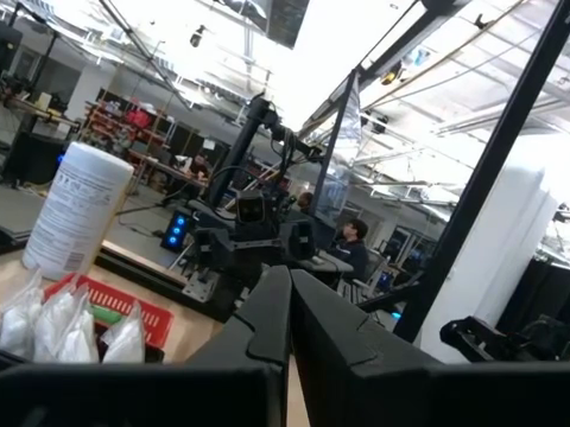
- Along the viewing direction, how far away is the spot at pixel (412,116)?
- 449.0 centimeters.
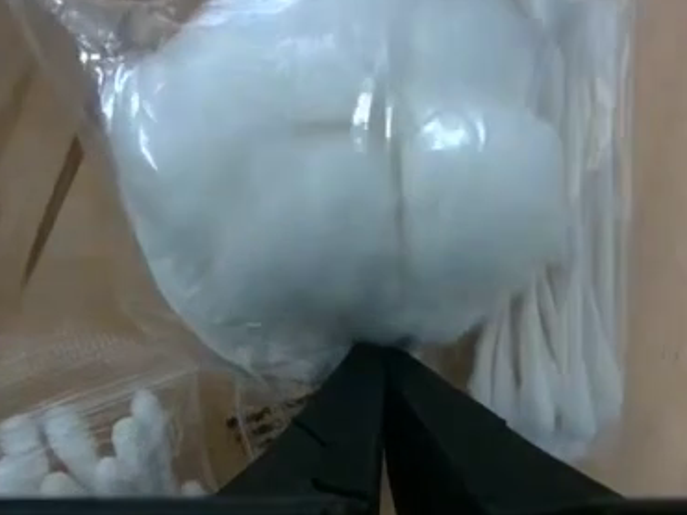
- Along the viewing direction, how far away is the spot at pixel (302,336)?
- 9.0 centimeters.
